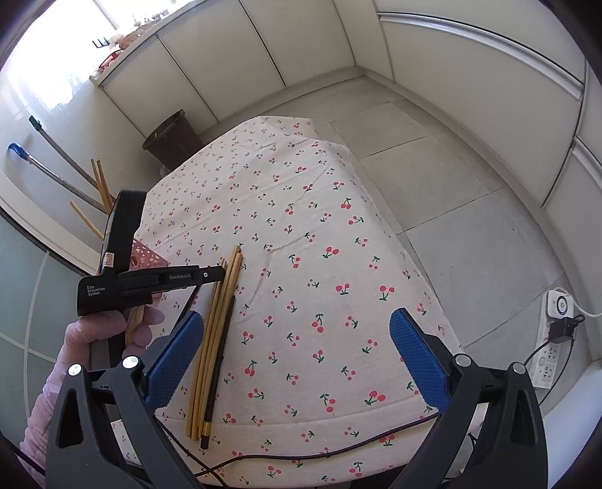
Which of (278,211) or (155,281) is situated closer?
(155,281)

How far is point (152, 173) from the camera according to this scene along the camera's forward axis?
1001 millimetres

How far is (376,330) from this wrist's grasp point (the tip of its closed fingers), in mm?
102

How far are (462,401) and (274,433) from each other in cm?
19.9

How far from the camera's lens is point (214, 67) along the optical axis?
80.8 cm

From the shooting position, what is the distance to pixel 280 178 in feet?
1.129

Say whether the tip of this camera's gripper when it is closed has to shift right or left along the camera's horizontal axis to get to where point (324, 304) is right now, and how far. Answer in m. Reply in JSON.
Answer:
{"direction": "right", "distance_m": 0.026}

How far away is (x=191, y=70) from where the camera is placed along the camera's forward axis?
785 millimetres

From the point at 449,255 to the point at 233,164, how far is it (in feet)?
1.611

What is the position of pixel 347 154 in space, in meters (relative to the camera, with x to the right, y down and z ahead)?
(0.091, -0.169, 0.386)

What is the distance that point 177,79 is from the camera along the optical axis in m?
0.798

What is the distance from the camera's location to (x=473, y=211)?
0.450 meters

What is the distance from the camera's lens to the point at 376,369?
0.174 m

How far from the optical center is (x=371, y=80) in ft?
3.086

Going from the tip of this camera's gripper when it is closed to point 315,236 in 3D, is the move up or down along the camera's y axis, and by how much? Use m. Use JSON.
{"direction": "up", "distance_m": 0.050}

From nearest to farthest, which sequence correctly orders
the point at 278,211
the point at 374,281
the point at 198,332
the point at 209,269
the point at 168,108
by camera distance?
the point at 198,332 < the point at 374,281 < the point at 209,269 < the point at 278,211 < the point at 168,108

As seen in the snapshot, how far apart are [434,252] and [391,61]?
0.753m

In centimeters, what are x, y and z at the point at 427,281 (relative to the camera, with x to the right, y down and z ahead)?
(27.8, 6.9, 43.2)

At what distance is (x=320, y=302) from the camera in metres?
0.227

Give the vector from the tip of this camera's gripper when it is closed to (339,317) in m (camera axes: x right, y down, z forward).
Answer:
(0.040, 0.029, 0.082)

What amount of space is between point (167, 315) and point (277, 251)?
198 millimetres

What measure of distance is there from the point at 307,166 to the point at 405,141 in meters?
0.513

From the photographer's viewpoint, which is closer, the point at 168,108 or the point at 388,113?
the point at 388,113

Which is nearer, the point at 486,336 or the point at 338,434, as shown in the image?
the point at 338,434

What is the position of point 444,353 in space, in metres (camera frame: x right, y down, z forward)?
(0.057, 0.040, 0.070)

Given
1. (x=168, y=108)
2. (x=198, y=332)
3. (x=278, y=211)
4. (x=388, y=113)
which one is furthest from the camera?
(x=168, y=108)

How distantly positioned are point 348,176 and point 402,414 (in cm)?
29.1
